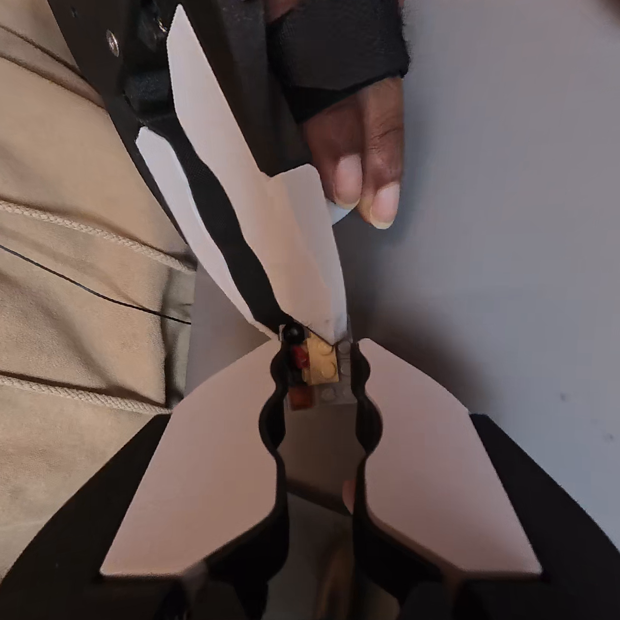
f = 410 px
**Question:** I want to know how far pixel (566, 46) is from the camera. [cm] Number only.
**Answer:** 13.4

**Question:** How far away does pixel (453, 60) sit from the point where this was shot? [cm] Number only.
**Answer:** 16.7

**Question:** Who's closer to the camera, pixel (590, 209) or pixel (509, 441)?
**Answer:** pixel (509, 441)

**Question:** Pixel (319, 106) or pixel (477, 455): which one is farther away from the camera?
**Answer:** pixel (319, 106)

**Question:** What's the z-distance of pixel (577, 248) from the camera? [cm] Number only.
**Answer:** 11.6

